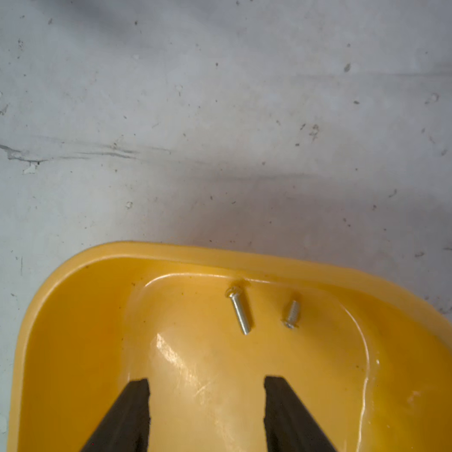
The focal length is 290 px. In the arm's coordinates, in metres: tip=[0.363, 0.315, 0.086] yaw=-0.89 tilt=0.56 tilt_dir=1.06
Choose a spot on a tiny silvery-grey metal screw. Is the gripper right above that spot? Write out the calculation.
Tiny silvery-grey metal screw: pixel (235, 294)
Where the gripper would land: (232, 337)
Gap right in the image ≈ 0.002 m
Gap up in the image ≈ 0.023 m
Image right, in the arm's axes = (cos(yaw), sin(yaw)) = (cos(-0.89), sin(-0.89)) = (0.629, -0.777)
Image up, in the arm's axes = (-sin(yaw), cos(yaw)) = (0.777, 0.629)
Move = gap right × image right + gap up × image up = 0.002 × (0.629, -0.777) + 0.023 × (0.777, 0.629) = (0.019, 0.013) m
New position = tip + move = (0.363, 0.315) + (0.019, 0.013) = (0.382, 0.328) m
Length of the move = √(0.019² + 0.013²) = 0.023 m
Lined up (within 0.02 m)? 0.023 ≥ 0.02, so no
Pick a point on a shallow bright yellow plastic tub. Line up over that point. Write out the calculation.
Shallow bright yellow plastic tub: pixel (129, 313)
Where the gripper would land: (232, 337)
Gap right in the image ≈ -0.061 m
Gap up in the image ≈ 0.009 m
Image right, in the arm's axes = (cos(yaw), sin(yaw)) = (cos(-0.89), sin(-0.89)) = (0.629, -0.777)
Image up, in the arm's axes = (-sin(yaw), cos(yaw)) = (0.777, 0.629)
Move = gap right × image right + gap up × image up = -0.061 × (0.629, -0.777) + 0.009 × (0.777, 0.629) = (-0.031, 0.053) m
New position = tip + move = (0.363, 0.315) + (-0.031, 0.053) = (0.332, 0.368) m
Length of the move = √((-0.031)² + 0.053²) = 0.061 m
Lined up before the move (within 0.02 m)? 0.061 ≥ 0.02, so no
